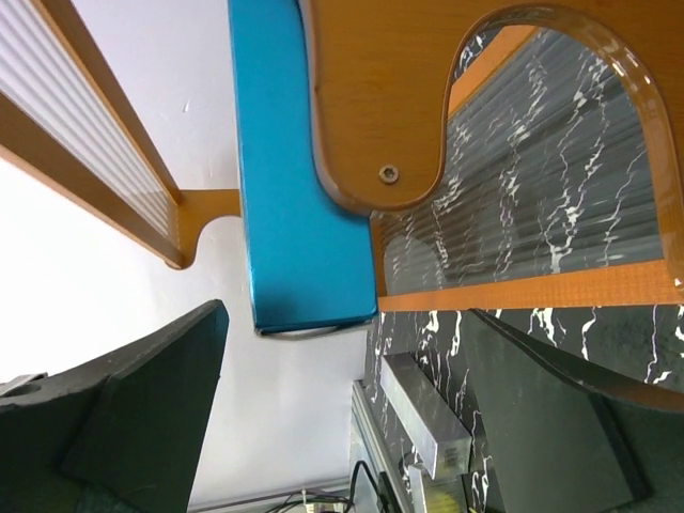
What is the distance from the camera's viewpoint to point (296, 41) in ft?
0.47

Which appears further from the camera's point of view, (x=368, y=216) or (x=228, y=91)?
(x=228, y=91)

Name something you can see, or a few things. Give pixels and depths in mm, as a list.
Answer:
- blue-teal carton (294, 192): 134 mm

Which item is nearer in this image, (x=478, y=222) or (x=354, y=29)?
(x=354, y=29)

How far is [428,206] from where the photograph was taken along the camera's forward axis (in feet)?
1.52

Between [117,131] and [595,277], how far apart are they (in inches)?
13.14

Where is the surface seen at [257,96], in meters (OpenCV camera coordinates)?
(-0.029, -0.054, 0.137)

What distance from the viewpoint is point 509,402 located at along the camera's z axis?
0.11 meters

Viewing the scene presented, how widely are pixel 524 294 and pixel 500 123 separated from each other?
0.451ft

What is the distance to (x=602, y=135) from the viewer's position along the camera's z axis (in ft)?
0.76

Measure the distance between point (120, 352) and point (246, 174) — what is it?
0.06 m

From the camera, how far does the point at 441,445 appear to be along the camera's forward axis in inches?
15.45

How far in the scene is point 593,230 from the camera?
243mm

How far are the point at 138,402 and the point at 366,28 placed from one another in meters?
0.12

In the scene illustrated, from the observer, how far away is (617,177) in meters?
0.23

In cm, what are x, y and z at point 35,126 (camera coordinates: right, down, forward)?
(-13.6, -5.9, 18.1)

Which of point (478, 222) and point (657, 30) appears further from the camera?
point (478, 222)

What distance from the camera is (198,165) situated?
63.5 cm
